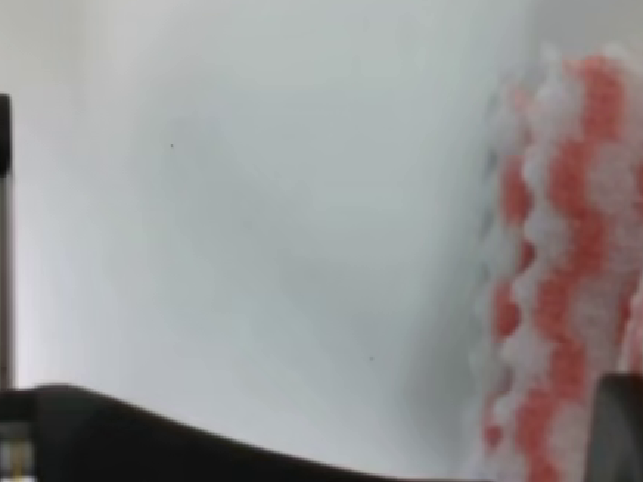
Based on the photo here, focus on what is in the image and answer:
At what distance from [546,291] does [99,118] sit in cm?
9.9

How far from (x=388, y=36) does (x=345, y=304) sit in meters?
0.05

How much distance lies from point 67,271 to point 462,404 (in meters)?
0.09

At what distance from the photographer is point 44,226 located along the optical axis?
0.19 meters

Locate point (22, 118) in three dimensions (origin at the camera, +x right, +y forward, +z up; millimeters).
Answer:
(-64, 193, 26)

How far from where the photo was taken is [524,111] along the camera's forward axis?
145 millimetres

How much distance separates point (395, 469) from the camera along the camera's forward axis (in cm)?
16.4

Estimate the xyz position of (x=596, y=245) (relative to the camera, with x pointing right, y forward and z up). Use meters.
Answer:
(0.041, 0.135, -0.001)

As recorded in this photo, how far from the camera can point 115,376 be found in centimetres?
18.9

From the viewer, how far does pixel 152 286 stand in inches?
7.18

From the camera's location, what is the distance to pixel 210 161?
6.86 inches

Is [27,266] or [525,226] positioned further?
[27,266]

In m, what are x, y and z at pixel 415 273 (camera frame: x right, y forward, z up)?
(0.017, 0.158, -0.006)

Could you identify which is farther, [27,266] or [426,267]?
[27,266]

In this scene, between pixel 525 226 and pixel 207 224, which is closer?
pixel 525 226

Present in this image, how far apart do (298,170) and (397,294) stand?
3.0 centimetres

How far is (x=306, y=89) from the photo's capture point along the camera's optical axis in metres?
0.16

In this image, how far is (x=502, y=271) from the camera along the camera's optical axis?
0.14 meters

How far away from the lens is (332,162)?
163 millimetres
